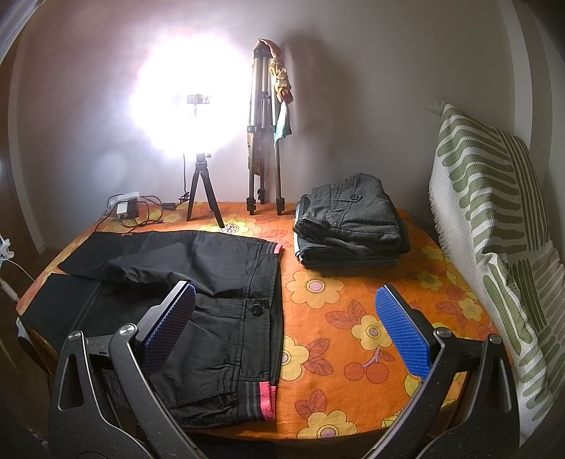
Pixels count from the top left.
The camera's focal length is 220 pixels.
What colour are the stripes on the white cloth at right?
Green

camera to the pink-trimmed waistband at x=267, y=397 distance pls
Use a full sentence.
From where the picture was taken, the pink-trimmed waistband at x=267, y=397 is about 0.184 m away.

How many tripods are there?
There are two tripods.

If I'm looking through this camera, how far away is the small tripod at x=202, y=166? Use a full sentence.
The distance from the camera to the small tripod at x=202, y=166 comes out to 0.507 m.

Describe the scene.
A dark garment is spread out on an orange floral cover, with a stack of folded dark clothes beside it. Two tripods stand at the back near a bright glare on the wall, and a striped cloth is at the right. Two black gripper fingers reach in from the bottom.

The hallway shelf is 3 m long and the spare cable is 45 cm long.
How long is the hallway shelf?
3 m

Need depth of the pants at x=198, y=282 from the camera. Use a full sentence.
In this image, the depth of the pants at x=198, y=282 is roughly 0.333 m.

